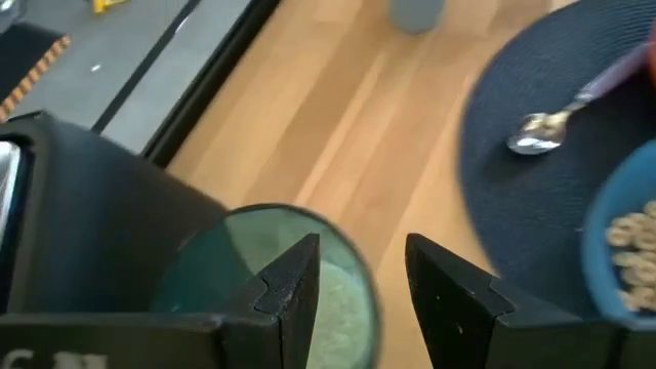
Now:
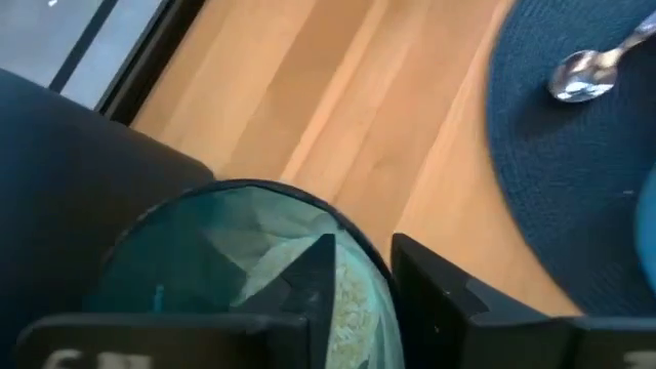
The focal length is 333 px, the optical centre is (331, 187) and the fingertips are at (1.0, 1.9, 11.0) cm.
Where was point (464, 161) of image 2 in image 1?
[441, 203]
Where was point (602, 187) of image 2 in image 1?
[558, 225]
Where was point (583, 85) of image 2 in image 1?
[536, 141]
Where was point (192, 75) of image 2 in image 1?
[216, 131]
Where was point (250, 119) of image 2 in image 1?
[262, 169]
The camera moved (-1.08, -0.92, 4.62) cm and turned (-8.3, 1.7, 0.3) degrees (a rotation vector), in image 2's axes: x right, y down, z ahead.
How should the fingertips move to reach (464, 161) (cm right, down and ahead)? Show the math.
Same point in image 1: (441, 203)
Lens distortion: small
With the camera's turn undone = (441, 203) rotated by (8.3, -1.7, -0.3) degrees = (430, 154)
Shift in x = 430 − 464 = -34 px
Pixels from centre = 430 − 331 = 99 px
Depth = (focal length × move right − pixels from centre × move ahead) ÷ shift = (333 × (-1.08) − 99 × 4.62) ÷ (-34) = (-359.64 − 457.38) ÷ (-34) = -817.02 ÷ (-34) = 24.0 cm
Right of the camera = (x − centre x) × depth ÷ focal length = (464 − 331) × 24.0 ÷ 333 = 9.6 cm
Down from the camera = (y − centre y) × depth ÷ focal length = (161 − 187) × 24.0 ÷ 333 = -1.9 cm
Offset = (right, down, depth) − fingertips = (9.6, -1.9, 24.0) − (1.0, 1.9, 11.0) = (8.6, -3.8, 13.0) cm
If I closed now, would that point be between the fingertips? no
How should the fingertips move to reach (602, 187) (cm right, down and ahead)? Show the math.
Same point in image 1: (558, 225)
Lens distortion: small
With the camera's turn undone = (558, 225) rotated by (8.3, -1.7, -0.3) degrees = (543, 175)
Shift in x = 543 − 602 = -59 px
Pixels from centre = 543 − 331 = 212 px
Depth = (focal length × move right − pixels from centre × move ahead) ÷ shift = (333 × (-1.08) − 212 × 4.62) ÷ (-59) = (-359.64 − 979.44) ÷ (-59) = -1339.08 ÷ (-59) = 22.7 cm
Right of the camera ≈ 18.7 cm
Down from the camera ≈ -0.1 cm
Offset = (right, down, depth) − fingertips = (18.7, -0.1, 22.7) − (1.0, 1.9, 11.0) = (17.7, -2.0, 11.7) cm
If I closed now, would that point be between the fingertips? no
